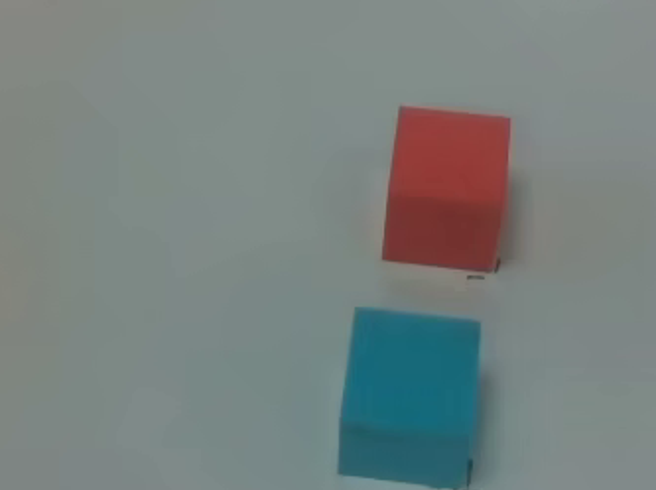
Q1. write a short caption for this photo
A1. a red cube and a blue cube sit on a plain pale grey surface.

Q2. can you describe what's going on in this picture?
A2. two solid-coloured cubes, one red and one teal blue, are resting on a smooth greyish surface seen from above. the red one is higher up in the frame and the blue one is below it, near the bottom edge. the rest of the surface looks empty.

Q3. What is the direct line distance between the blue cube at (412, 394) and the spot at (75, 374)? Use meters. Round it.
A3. 0.12 m.

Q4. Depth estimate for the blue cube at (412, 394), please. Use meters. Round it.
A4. 0.37 m.

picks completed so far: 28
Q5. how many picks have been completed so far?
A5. 28 picks have been completed so far.

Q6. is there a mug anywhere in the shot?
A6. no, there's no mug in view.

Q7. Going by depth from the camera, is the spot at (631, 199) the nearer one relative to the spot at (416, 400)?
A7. No.

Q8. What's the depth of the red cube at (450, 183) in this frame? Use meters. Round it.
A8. 0.41 m.

